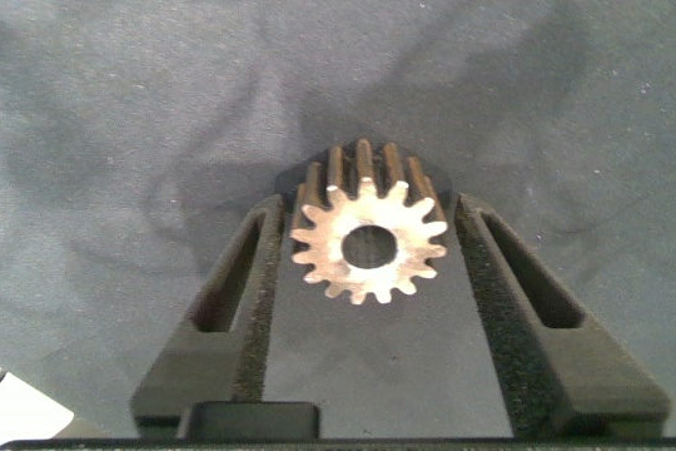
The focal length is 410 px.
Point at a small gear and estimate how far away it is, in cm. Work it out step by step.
Location: (384, 217)
Endpoints: (292, 221), (445, 221)
Size in the image = 445 - 292 = 153 px
True size ≈ 3.8 cm
Distance = focal length * true size / size in the image = 410 * 3.8 / 153 = 10.2 cm
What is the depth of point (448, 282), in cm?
15.0
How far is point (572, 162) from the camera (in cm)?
12.3
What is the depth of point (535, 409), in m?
0.074
